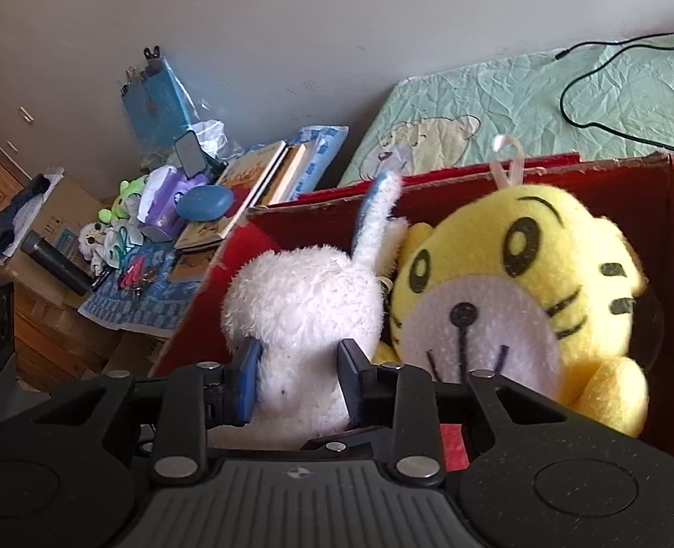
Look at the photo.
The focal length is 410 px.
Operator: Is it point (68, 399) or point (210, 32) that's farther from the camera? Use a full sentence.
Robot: For point (68, 399) versus point (210, 32), the deeper object is point (210, 32).
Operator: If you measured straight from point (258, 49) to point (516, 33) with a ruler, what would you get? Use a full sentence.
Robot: Measured point to point, point (258, 49) and point (516, 33) are 45.3 cm apart.
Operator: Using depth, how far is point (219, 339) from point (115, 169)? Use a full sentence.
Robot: Between point (219, 339) and point (115, 169), the distance is 131.1 cm.
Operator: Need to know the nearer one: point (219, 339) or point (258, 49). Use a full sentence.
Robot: In this photo, of point (219, 339) and point (258, 49), the one closer to the camera is point (219, 339).
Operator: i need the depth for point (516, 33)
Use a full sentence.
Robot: The depth of point (516, 33) is 46.1 cm.
